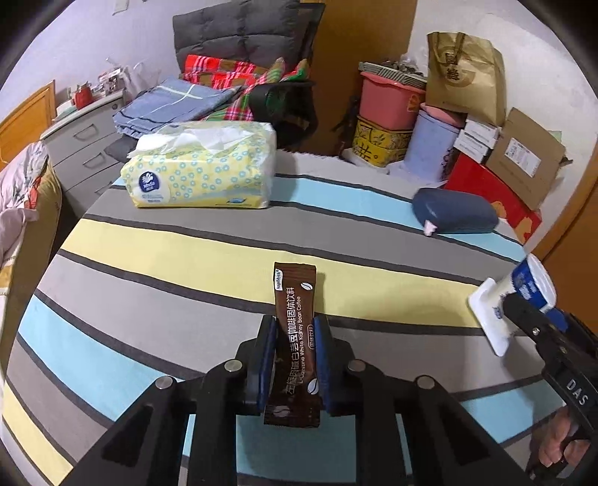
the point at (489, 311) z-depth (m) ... 0.14
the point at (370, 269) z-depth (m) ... 0.16
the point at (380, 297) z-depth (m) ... 0.15
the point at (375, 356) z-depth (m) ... 0.12
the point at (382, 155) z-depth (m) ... 0.80
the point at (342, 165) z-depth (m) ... 0.25
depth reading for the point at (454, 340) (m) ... 0.13
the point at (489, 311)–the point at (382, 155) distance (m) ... 0.83
